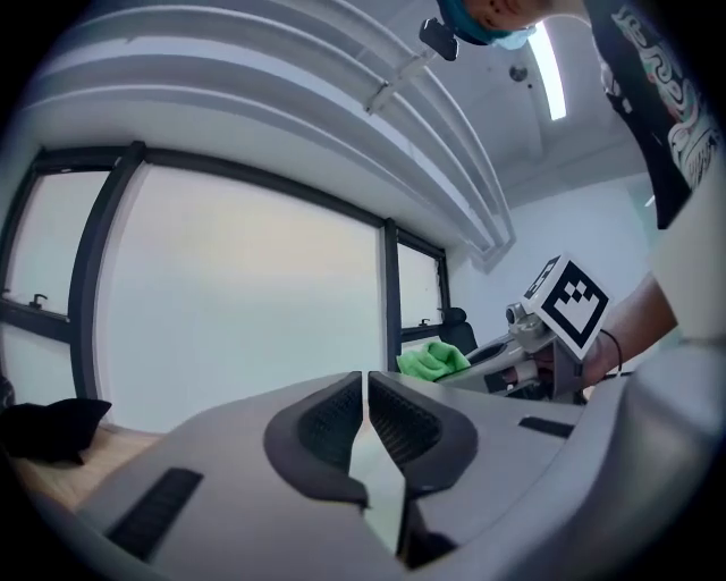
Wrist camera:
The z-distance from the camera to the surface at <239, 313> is 65.2 centimeters.
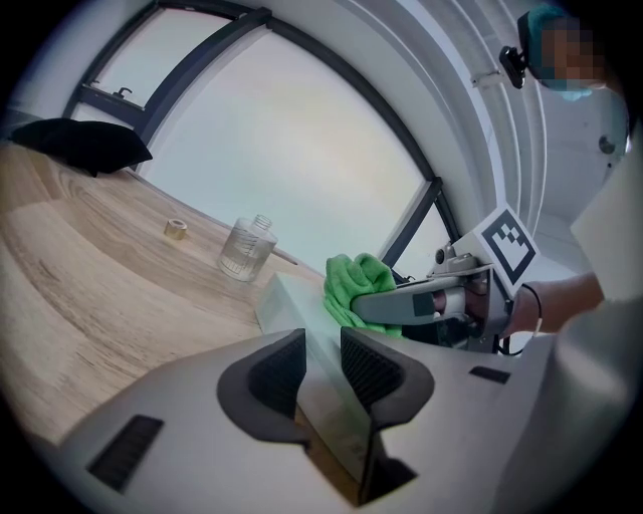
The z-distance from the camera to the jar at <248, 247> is 18.7 centimeters.
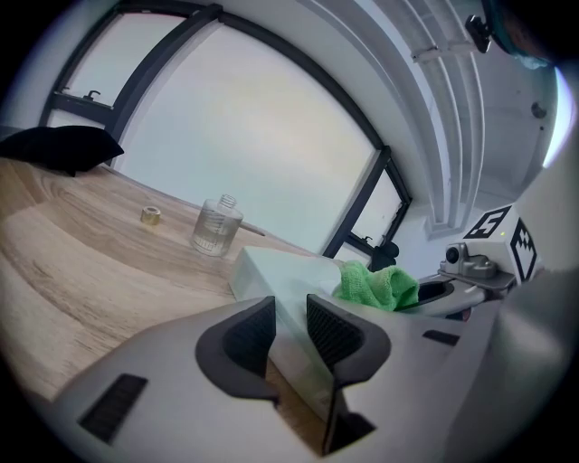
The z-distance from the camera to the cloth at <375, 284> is 9.1 centimeters.
